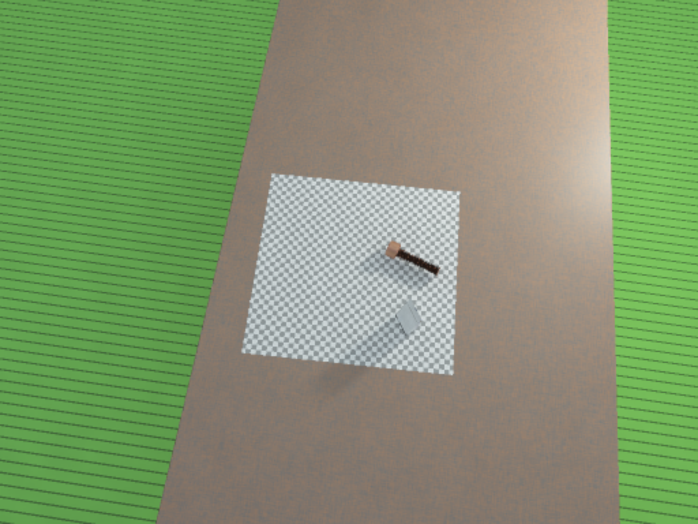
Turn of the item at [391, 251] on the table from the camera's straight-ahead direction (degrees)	65 deg
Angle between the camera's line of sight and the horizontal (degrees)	71 deg
